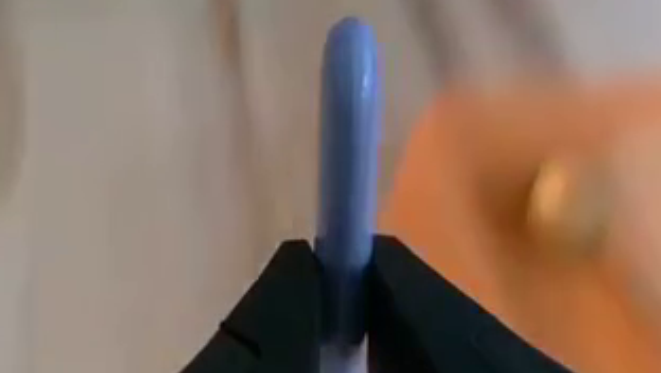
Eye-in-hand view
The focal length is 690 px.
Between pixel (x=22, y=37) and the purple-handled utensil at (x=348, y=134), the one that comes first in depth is the purple-handled utensil at (x=348, y=134).
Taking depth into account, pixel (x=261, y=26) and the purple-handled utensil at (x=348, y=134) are twenty-four centimetres apart.
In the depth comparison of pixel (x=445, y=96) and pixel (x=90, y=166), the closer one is pixel (x=90, y=166).
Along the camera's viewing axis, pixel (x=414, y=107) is thirty-two centimetres out.
